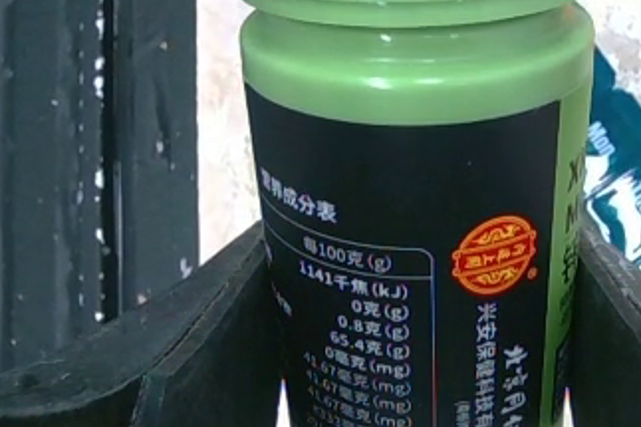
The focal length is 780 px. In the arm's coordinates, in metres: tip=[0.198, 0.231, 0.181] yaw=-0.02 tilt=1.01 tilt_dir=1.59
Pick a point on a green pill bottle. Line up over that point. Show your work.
Green pill bottle: at (421, 42)
Where the gripper would land: (427, 239)
Error right in the picture ≈ 0.005 m
Error up in the picture ≈ 0.021 m
Picture right, in the arm's axes = (cos(yaw), sin(yaw)) = (cos(-0.02), sin(-0.02)) = (1.000, -0.020)
Picture up, in the arm's axes = (-sin(yaw), cos(yaw)) = (0.020, 1.000)
Move = error right × picture right + error up × picture up = 0.005 × (1.000, -0.020) + 0.021 × (0.020, 1.000) = (0.005, 0.021) m
New position = tip + move = (0.198, 0.231) + (0.005, 0.021) = (0.203, 0.252) m
Length of the move = √(0.005² + 0.021²) = 0.022 m
Lined up already (within 0.02 m)? 0.022 ≥ 0.02, so no
